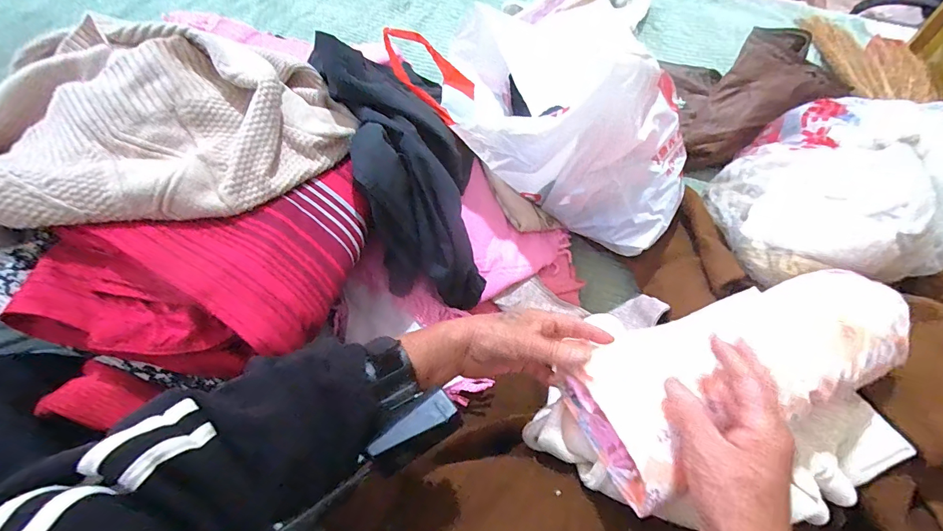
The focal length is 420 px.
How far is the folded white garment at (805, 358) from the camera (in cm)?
36.6
